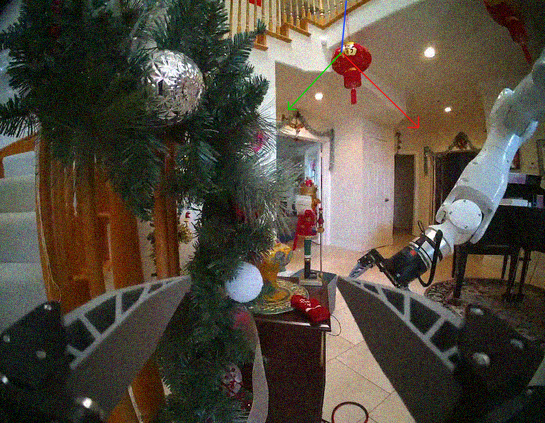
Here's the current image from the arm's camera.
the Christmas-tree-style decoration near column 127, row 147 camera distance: 0.22m
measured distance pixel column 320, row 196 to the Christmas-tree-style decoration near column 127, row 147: 4.29m
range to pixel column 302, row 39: 2.31m
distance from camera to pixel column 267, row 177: 0.33m
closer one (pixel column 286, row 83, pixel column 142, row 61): pixel column 142, row 61
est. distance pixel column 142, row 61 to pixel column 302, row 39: 2.78m
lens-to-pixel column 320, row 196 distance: 4.37m
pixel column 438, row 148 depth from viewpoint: 4.49m
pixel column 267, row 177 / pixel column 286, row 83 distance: 2.82m
